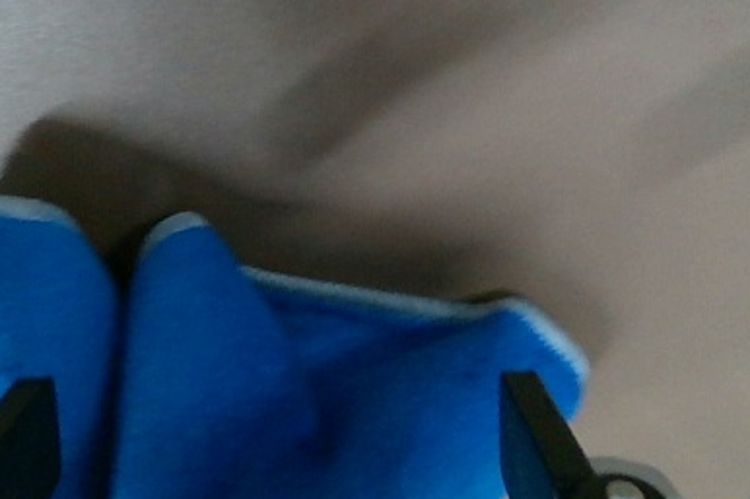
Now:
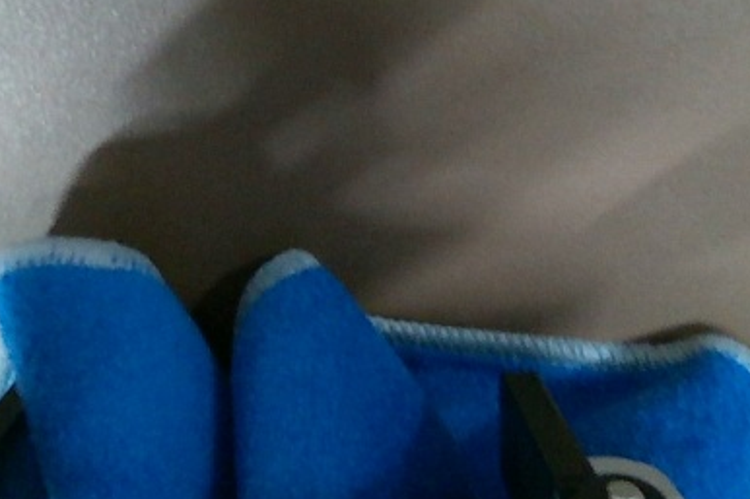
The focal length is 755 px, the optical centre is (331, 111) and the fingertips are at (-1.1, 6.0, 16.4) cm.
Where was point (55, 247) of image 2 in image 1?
out of view
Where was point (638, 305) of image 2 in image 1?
[469, 271]
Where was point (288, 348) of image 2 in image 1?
[172, 288]
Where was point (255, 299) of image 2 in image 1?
[150, 249]
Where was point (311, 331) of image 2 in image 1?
[193, 276]
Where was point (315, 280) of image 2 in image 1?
[201, 236]
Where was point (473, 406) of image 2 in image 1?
[328, 344]
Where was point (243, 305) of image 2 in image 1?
[142, 253]
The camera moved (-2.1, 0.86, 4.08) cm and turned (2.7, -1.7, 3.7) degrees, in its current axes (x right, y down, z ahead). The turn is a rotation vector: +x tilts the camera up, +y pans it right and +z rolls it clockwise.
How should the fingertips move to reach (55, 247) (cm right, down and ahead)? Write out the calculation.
Same point in image 1: out of view, so can't triangulate
Estimated depth ≈ 15.5 cm
Right of the camera = (x - centre x) × depth / focal length = (55 - 331) × 15.5 / 755 = -5.7 cm
Down from the camera = (y - centre y) × depth / focal length = (247 - 111) × 15.5 / 755 = 2.8 cm
From the fingertips = (right, down, depth) - fingertips = (-5.7, 2.8, 15.5) - (-1.1, 6.0, 16.4) = (-4.6, -3.2, -0.9) cm
Is that point where the fingertips would close? no
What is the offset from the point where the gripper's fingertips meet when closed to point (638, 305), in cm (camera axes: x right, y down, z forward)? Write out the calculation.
Same point in image 1: (469, 271)
Lens distortion: small
Without the rotation = (469, 271) rotated by (-2.7, 1.7, -3.7) degrees = (505, 299)
Parallax in x = 505 - 638 = -133 px
Pixels from centre = 505 - 331 = 174 px
Depth = (focal length × move right - pixels from centre × move ahead) / parallax = (755 × (-2.1) - 174 × 4.08) / (-133) = (-1585.5 - 709.92) / (-133) = -2295.42 / (-133) = 17.3 cm
Right of the camera = (x - centre x) × depth / focal length = (638 - 331) × 17.3 / 755 = 7.0 cm
Down from the camera = (y - centre y) × depth / focal length = (305 - 111) × 17.3 / 755 = 4.4 cm
From the fingertips = (right, down, depth) - fingertips = (7.0, 4.4, 17.3) - (-1.1, 6.0, 16.4) = (8.1, -1.6, 0.9) cm
Is that point where the fingertips would close? no
